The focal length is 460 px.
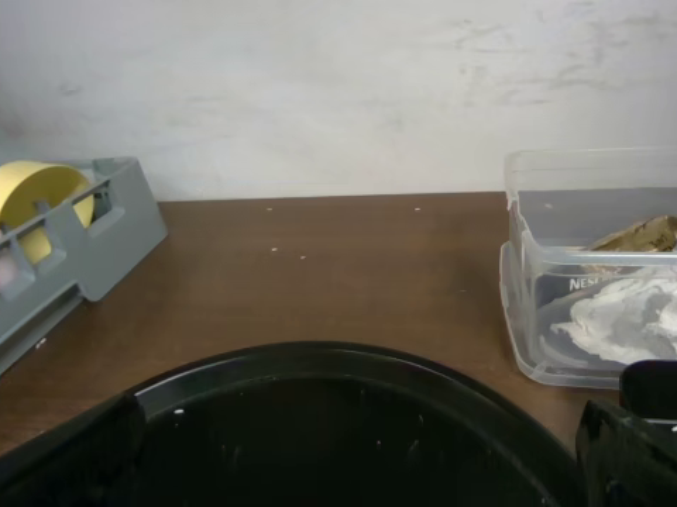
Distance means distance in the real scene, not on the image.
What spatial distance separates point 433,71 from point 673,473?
0.536m

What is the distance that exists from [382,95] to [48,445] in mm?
549

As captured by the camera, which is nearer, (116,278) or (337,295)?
(337,295)

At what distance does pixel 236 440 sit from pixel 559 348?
0.226 m

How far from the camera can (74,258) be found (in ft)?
1.491

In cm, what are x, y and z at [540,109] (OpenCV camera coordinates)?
(24.0, -17.1, 53.0)

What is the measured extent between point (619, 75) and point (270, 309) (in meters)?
0.459

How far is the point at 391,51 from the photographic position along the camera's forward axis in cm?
53.4

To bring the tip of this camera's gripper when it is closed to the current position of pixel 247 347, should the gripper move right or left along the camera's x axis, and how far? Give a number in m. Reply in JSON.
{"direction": "left", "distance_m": 0.080}

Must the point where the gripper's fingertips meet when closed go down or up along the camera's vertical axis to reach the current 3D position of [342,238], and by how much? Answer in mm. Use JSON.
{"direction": "up", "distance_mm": 52}

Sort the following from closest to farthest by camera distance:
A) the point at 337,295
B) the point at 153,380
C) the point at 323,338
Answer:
the point at 153,380 < the point at 323,338 < the point at 337,295

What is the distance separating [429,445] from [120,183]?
43.4 cm

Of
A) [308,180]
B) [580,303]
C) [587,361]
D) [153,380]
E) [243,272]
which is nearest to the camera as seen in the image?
[580,303]

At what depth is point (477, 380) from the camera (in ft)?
0.972

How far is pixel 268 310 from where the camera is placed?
430 mm

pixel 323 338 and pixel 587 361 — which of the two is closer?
pixel 587 361

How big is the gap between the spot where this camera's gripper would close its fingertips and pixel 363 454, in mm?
205

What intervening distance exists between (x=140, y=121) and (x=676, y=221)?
64.9 centimetres

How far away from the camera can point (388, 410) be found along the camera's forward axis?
30.5 cm

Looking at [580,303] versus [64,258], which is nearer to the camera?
[580,303]

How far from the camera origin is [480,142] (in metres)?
0.566

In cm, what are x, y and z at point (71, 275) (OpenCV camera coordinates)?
(-25.7, 2.1, 45.0)

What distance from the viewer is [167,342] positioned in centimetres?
40.8

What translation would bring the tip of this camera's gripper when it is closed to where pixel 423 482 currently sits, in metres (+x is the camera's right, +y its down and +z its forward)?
(0.045, 0.095, 0.162)

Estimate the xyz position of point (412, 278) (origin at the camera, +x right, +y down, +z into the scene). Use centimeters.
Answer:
(7.3, 2.4, 44.5)

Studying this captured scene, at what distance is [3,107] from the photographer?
0.684 m

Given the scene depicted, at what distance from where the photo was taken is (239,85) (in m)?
0.594
